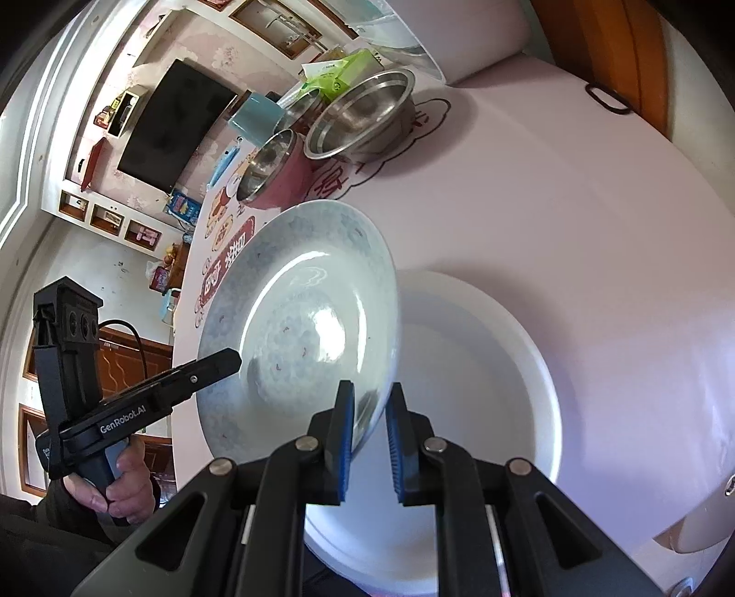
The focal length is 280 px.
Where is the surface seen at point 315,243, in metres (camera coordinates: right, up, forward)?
(-0.034, 0.045, 0.174)

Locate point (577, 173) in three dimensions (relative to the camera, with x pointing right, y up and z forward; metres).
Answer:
(0.145, 0.098, 0.136)

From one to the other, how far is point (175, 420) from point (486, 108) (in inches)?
28.04

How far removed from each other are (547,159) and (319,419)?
22.1 cm

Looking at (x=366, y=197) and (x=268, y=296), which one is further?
(x=366, y=197)

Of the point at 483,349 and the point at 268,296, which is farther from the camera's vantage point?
the point at 268,296

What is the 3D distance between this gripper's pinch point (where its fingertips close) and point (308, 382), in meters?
0.046

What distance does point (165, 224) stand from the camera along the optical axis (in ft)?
6.792

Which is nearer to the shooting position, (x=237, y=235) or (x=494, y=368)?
(x=494, y=368)

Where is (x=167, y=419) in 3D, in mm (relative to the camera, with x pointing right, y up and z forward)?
(-2354, -1232, 2515)

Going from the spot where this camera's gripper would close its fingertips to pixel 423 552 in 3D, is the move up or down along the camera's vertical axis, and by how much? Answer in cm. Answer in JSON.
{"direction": "down", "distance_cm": 10.8}

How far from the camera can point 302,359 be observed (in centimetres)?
16.5

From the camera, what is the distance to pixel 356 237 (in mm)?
144

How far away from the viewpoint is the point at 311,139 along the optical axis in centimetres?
28.4

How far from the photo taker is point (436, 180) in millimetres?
212

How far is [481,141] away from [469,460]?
0.778 feet

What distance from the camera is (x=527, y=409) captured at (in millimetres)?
118

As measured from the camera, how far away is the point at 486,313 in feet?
0.474

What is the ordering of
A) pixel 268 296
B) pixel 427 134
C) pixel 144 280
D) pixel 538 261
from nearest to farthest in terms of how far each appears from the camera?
pixel 538 261
pixel 268 296
pixel 427 134
pixel 144 280

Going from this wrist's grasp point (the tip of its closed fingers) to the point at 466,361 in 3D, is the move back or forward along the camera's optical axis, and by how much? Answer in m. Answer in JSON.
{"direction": "forward", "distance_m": 0.027}

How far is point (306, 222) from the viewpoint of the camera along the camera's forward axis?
17.2cm

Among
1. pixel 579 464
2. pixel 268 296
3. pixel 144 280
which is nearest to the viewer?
pixel 579 464

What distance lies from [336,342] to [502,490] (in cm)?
11.2

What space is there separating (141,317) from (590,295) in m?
4.094

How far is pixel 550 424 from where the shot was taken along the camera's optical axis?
10.5cm

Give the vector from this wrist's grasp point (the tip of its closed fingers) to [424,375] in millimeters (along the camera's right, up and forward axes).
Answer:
(34, -1, 39)

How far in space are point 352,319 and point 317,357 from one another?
3.2cm
